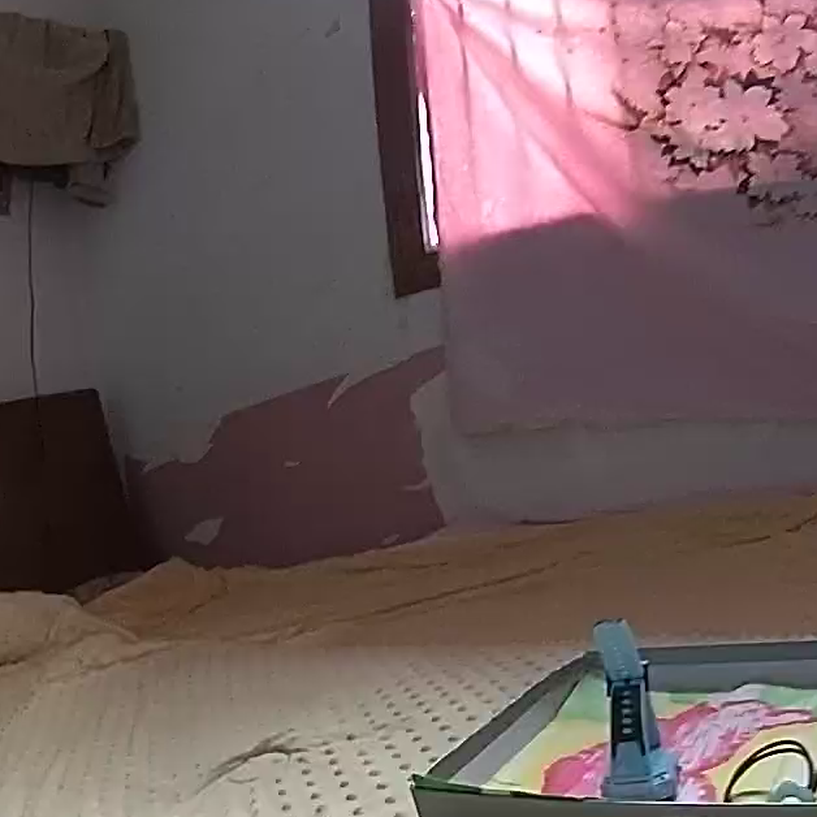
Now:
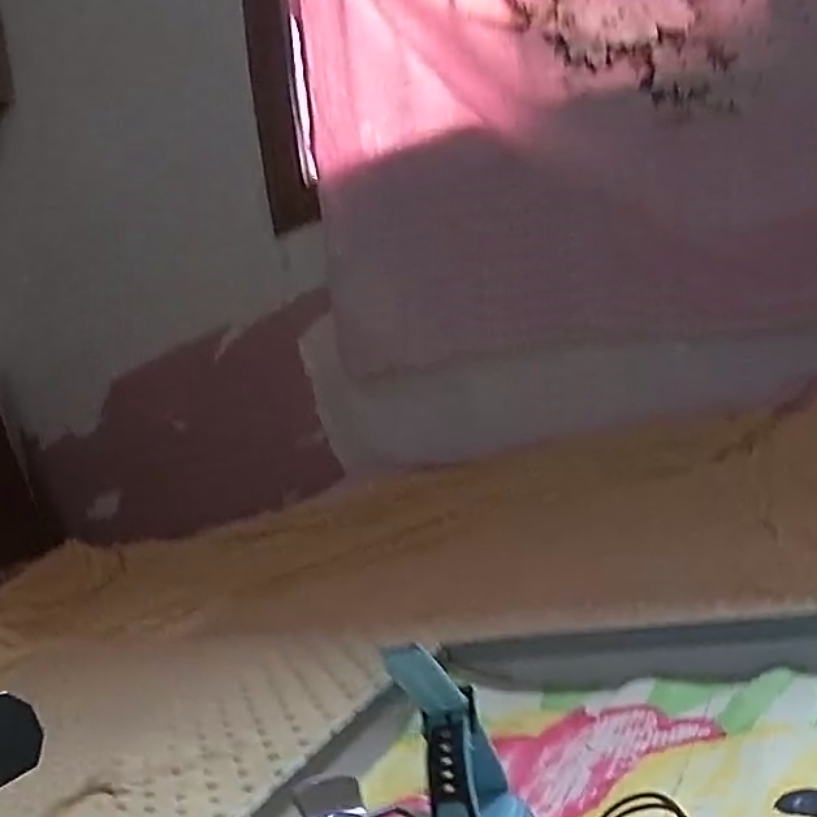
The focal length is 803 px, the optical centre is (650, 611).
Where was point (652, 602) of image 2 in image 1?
[743, 641]
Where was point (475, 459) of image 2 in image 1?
[570, 518]
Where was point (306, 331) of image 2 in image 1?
[419, 387]
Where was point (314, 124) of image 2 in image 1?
[437, 196]
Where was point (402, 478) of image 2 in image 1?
[502, 529]
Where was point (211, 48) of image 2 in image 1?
[341, 114]
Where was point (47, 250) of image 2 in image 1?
[167, 284]
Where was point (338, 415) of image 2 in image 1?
[444, 468]
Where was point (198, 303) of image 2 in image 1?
[316, 351]
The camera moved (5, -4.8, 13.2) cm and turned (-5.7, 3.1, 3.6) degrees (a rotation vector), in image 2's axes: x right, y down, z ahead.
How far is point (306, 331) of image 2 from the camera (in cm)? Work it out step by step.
Same point in image 1: (419, 387)
Lens distortion: too large to triangulate
Estimated depth ~ 123.3 cm
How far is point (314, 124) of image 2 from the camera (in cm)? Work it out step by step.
Same point in image 1: (437, 196)
Lens distortion: too large to triangulate
Estimated depth ~ 108.4 cm
